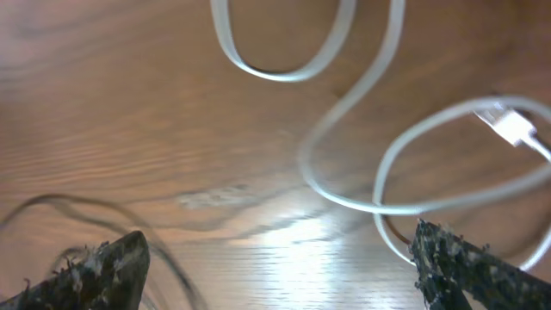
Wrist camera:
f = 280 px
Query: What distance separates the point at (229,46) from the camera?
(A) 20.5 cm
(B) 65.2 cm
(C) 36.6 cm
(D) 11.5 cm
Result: A
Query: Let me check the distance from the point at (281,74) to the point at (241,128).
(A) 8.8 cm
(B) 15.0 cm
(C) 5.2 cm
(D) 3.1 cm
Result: C
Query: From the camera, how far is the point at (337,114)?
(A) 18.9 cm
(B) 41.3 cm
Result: A
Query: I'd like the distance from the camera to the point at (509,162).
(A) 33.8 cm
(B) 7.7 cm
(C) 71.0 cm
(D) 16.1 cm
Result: D
